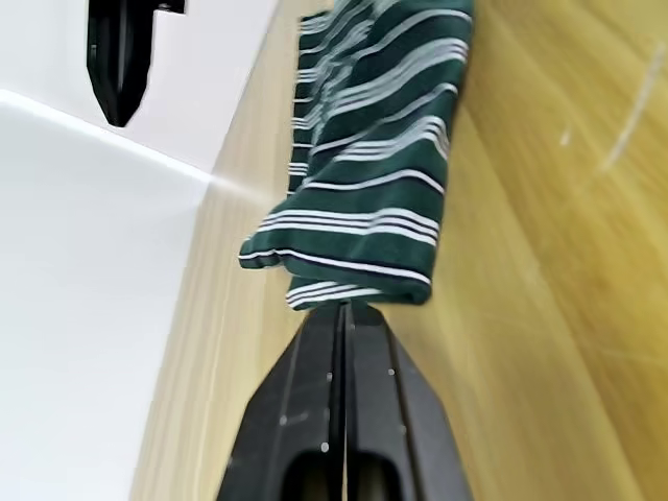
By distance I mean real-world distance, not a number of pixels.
The distance of the spot at 445,98 from the spot at 56,410 is about 72.7 centimeters.
The scene depth at the spot at 4,419 is 48.9 centimeters.
The distance from the spot at 493,285 to the spot at 316,61 is 28.8 centimeters.
Along the camera's viewing axis, the spot at 56,410 is 53.2 centimeters out.
Along the optical axis, the spot at 445,98 is offset behind the spot at 493,285 by 3.3 centimeters.
With the spot at 316,61 set to zero depth, the spot at 82,391 sits at 26.9 centimeters.
